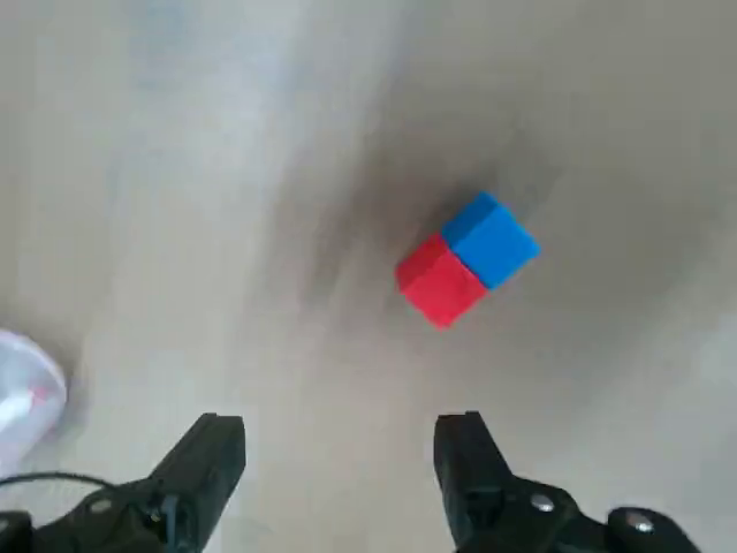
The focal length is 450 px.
How much jaw opening does the blue magnetic block near (492,241) require? Answer: I'd put it at 44 mm.
Give me the direct distance from the blue magnetic block near (492,241) to the red magnetic block near (440,280). Answer: They're about 33 mm apart.
Would the red magnetic block near (440,280) make it through a 34 mm-wide passage? (Y/N) Answer: N
How far back from the lens is the blue magnetic block near (492,241)? Answer: Around 230 mm.
